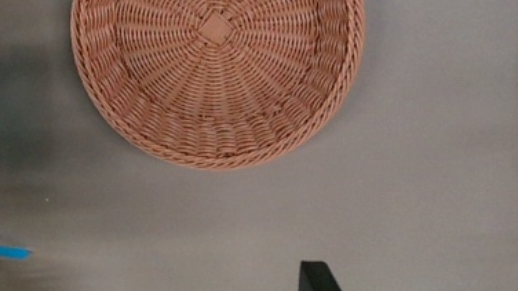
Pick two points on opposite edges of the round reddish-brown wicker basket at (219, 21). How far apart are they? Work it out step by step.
Actual size ≈ 28.9 cm
Opposite edges: (72, 24), (363, 24)
Size in pixels = 363 − 72 = 291 px
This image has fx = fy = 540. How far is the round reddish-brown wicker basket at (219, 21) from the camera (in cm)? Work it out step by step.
Distance from the camera = focal length × actual size / size in pixels = 540 × 28.9 / 291 = 53.6 cm
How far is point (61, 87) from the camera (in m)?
0.624
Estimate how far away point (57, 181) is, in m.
0.663
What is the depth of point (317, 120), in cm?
55.5
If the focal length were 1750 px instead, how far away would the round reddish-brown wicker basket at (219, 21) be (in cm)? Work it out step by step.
Distance from the camera = focal length × actual size / size in pixels = 1750 × 28.9 / 291 = 173.8 cm
